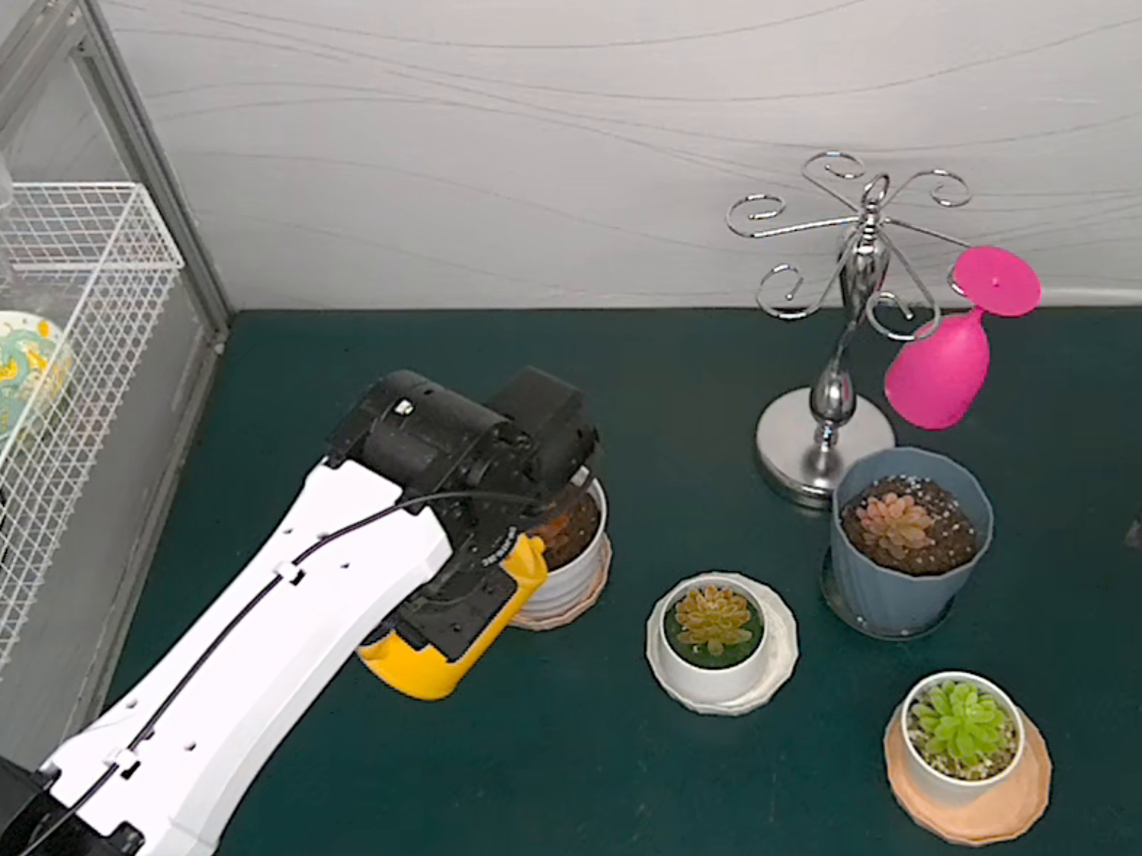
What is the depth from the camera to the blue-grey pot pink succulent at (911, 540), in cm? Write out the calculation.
Edges: (911, 445), (911, 634)
Actual size ≈ 16.9 cm
Size in the image = 634 - 445 = 189 px
Focal length ≈ 1060 px
Depth = focal length · actual size / size in the image = 1060 · 16.9 / 189 = 94.8 cm
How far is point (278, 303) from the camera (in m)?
1.249
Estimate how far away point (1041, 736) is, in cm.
89.7
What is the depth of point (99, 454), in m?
0.704
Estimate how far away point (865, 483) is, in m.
0.977
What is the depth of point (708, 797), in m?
0.881
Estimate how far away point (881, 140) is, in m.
1.156
